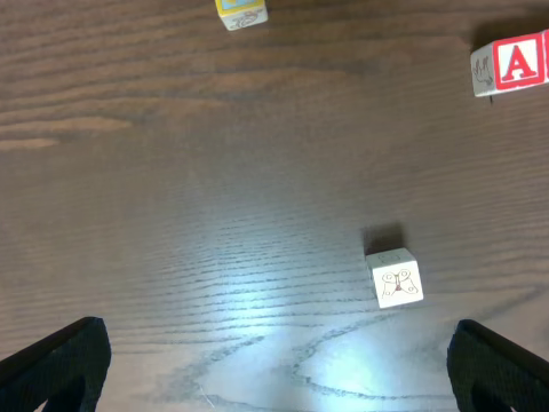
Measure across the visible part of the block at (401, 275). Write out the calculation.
Physical span ≈ 3.0 cm
Edges: (374, 282), (419, 272)
Span in pixels = √((419 − 374)² + (282 − 272)²) = 46 px
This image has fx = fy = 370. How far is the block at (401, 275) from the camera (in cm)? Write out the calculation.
Depth = focal length × physical span ÷ span in pixels = 370 × 3.0 ÷ 46 = 24.1 cm
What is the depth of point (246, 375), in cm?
30.2
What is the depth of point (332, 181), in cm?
27.2
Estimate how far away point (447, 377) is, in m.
0.291
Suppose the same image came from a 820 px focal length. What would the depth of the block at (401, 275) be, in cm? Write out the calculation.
Depth = focal length × physical span ÷ span in pixels = 820 × 3.0 ÷ 46 = 53.5 cm
